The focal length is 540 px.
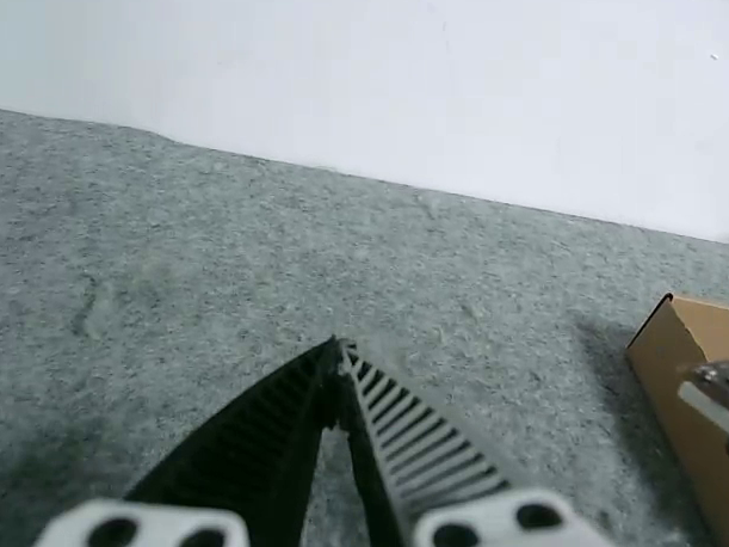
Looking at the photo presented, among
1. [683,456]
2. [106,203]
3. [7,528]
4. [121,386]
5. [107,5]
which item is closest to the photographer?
[7,528]

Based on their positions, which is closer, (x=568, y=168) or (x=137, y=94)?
(x=137, y=94)

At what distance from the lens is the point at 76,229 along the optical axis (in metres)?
0.311

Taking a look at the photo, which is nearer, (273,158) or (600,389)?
(600,389)

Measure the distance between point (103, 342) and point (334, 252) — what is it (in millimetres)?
150

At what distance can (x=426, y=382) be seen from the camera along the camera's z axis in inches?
10.92

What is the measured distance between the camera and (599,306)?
0.372m

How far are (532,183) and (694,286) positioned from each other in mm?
152

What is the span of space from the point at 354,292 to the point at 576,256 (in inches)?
7.89

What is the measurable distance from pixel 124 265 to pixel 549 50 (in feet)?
1.085

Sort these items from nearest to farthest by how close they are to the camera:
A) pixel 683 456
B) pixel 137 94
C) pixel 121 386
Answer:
pixel 121 386 → pixel 683 456 → pixel 137 94

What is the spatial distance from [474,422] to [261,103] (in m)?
0.284

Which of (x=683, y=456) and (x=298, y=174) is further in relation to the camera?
(x=298, y=174)

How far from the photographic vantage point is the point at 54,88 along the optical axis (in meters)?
0.400

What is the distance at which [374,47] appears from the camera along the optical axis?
392mm

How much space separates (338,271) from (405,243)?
0.067 meters

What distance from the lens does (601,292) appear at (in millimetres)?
389

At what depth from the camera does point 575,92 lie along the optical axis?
420mm

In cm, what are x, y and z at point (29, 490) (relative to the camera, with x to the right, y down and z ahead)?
(-11.9, 7.7, 19.3)

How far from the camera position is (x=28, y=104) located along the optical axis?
406 mm

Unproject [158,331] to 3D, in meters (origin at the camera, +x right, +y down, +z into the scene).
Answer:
(-0.101, 0.028, 0.265)

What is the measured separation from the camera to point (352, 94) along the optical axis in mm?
412

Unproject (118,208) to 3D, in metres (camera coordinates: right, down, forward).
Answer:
(-0.153, -0.040, 0.337)
